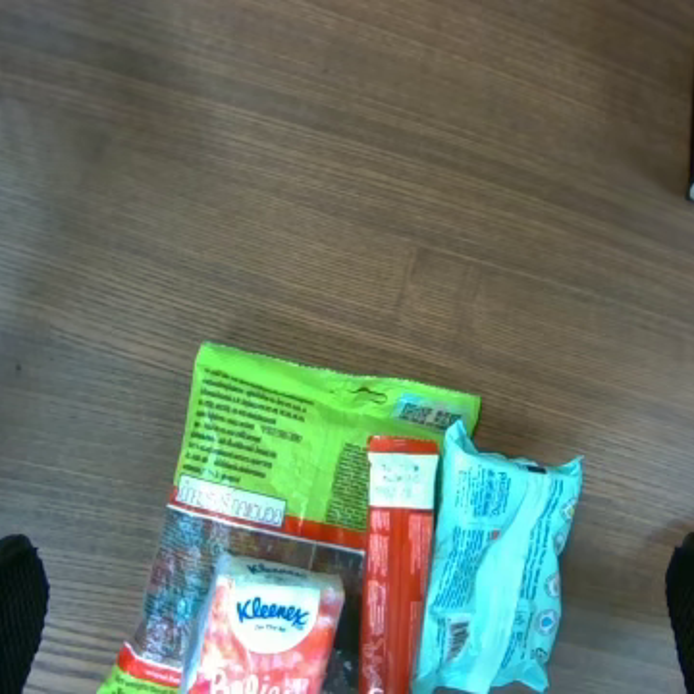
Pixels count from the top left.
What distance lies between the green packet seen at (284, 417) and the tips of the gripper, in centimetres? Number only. 19.4
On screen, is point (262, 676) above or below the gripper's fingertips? below
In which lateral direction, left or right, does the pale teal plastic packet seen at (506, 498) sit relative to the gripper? right
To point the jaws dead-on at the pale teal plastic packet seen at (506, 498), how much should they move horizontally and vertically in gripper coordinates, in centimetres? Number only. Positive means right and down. 6.8, 11.7
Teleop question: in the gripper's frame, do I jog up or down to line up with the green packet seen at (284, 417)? down
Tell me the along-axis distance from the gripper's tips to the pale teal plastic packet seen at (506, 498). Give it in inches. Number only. 6.2
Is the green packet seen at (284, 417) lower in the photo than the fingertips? no
